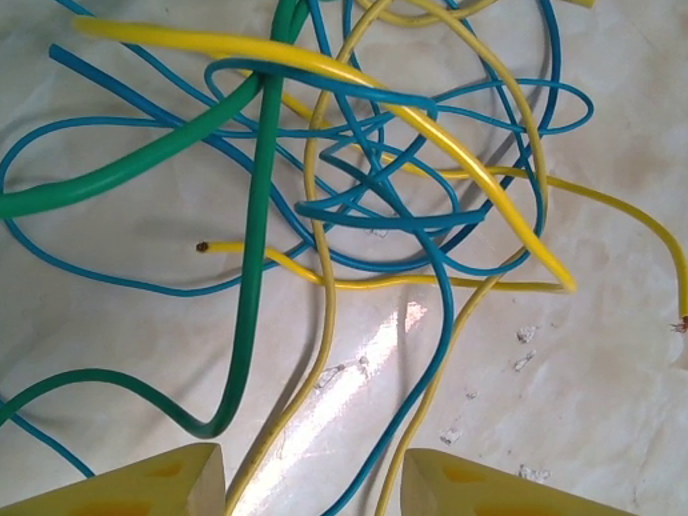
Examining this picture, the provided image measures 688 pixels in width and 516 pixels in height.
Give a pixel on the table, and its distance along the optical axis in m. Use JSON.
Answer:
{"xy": [639, 396], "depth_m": 0.221}

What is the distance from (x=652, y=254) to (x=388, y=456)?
0.14 metres

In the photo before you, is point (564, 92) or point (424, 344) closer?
point (424, 344)

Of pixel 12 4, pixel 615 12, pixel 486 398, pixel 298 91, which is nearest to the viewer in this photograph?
pixel 12 4

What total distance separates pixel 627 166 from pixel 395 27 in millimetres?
112

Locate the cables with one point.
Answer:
(399, 210)

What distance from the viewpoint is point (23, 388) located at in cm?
12.8

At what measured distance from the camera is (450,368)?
0.598 ft

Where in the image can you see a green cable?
(252, 290)

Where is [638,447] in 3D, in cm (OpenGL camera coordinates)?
(12.3, -7.9, -22.2)

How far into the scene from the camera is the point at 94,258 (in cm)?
13.5

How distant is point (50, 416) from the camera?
0.13m

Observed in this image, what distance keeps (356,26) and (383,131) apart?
0.105 feet

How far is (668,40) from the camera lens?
8.86 inches

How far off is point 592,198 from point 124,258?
0.17 meters

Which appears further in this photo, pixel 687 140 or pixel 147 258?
pixel 687 140

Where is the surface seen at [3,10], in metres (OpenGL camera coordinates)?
(-0.084, 0.061, -0.126)

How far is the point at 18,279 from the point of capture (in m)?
0.13

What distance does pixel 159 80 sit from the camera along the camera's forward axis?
14.2 cm

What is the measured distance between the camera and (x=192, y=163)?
0.14 m
